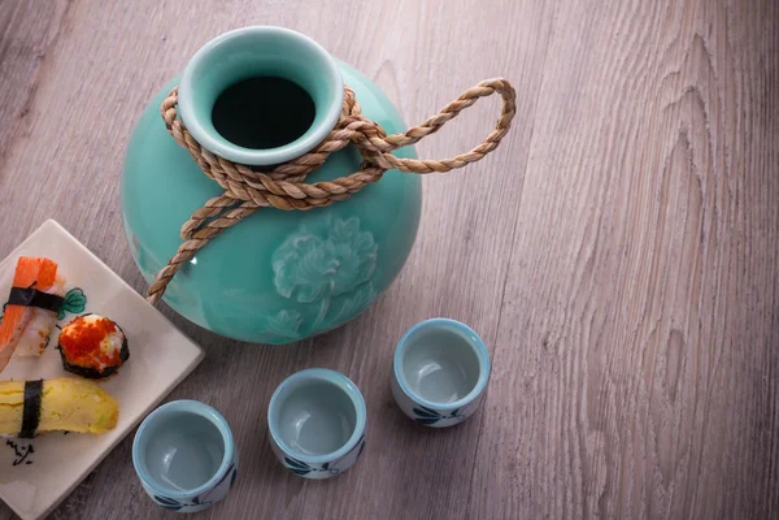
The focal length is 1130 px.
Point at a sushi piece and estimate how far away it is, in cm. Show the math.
Location: (92, 346)
Edge pixels: (59, 345), (129, 350)
Span in the image = √((129 − 59)² + (350 − 345)²) = 70 px
True span ≈ 3.4 cm
Distance = focal length × true span ÷ span in the image = 1130 × 3.4 ÷ 70 = 54.9 cm
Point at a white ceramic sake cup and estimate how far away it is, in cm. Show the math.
Location: (185, 456)
Edge pixels: (172, 402), (200, 510)
Span in the image = √((200 − 172)² + (510 − 402)²) = 112 px
True span ≈ 5.3 cm
Distance = focal length × true span ÷ span in the image = 1130 × 5.3 ÷ 112 = 53.5 cm
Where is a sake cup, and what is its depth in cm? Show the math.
Location: (317, 423)
Edge pixels: (314, 368), (320, 477)
Span in the image = √((320 − 314)² + (477 − 368)²) = 109 px
True span ≈ 5.3 cm
Distance = focal length × true span ÷ span in the image = 1130 × 5.3 ÷ 109 = 54.9 cm
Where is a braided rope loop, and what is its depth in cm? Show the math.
Location: (297, 169)
Edge pixels: (157, 273), (516, 104)
Span in the image = √((516 − 157)² + (273 − 104)²) = 397 px
True span ≈ 16.3 cm
Distance = focal length × true span ÷ span in the image = 1130 × 16.3 ÷ 397 = 46.4 cm
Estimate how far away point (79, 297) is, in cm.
56.7
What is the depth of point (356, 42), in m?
0.652
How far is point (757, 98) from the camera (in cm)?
66.2
